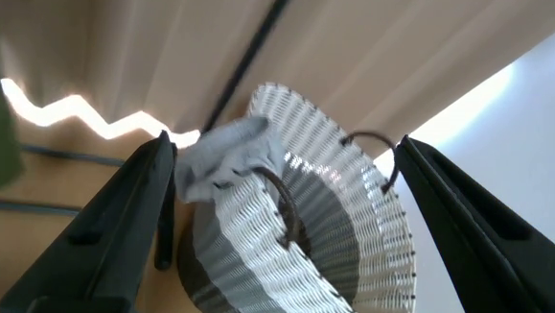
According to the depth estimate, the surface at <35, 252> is 65.7 centimeters from the camera.
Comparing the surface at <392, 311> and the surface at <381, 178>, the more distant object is the surface at <381, 178>.
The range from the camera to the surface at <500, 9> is 77.5 centimeters.
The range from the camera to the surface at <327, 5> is 75.2 centimeters.
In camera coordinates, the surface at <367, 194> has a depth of 72.0 centimeters.
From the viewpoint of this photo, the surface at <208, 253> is 65.1 centimeters away.
